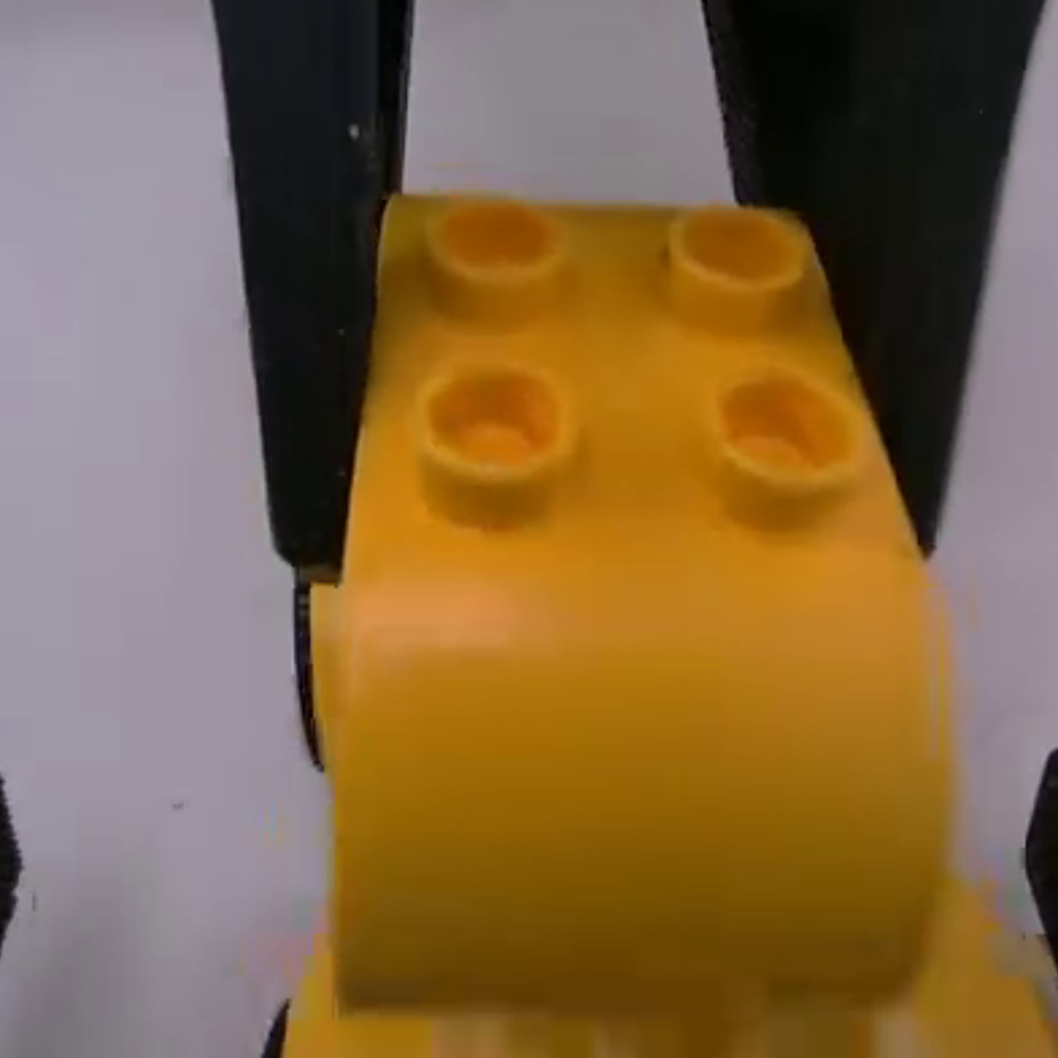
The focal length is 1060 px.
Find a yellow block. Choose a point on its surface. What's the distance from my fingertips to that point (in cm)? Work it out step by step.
Where the fingertips would meet: pixel (518, 816), depth ≈ 9.5 cm
Yellow block: pixel (630, 643), depth ≈ 5.2 cm
Ahead = object depth − fingertip depth = 5.2 − 9.5 = -4.3 cm
Right of the fingertips ≈ 0.5 cm
Down from the fingertips ≈ -2.4 cm
Distance = √(ahead² + right² + down²) = √((-4.3)² + 0.5² + (-2.4)²) = 4.9 cm
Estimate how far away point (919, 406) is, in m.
0.07
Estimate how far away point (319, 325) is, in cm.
6.2
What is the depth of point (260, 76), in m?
0.06
